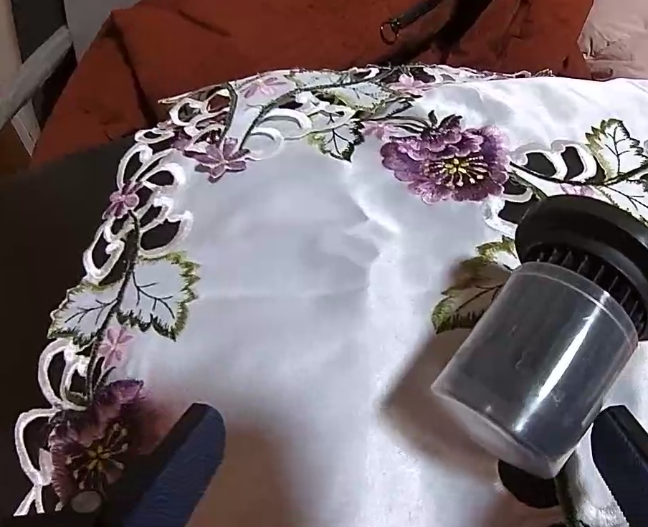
[INFO] estimated depth of point column 155, row 158: 240mm.
[INFO] distance from camera to point column 82, row 354: 167mm.
[INFO] depth to point column 52, row 115: 569mm.
[INFO] line length point column 95, row 449 to point column 82, row 354: 45mm.
[INFO] 3D distance between point column 52, row 115 and point column 246, row 224: 587mm.
[INFO] point column 466, row 284 observed depth: 158mm.
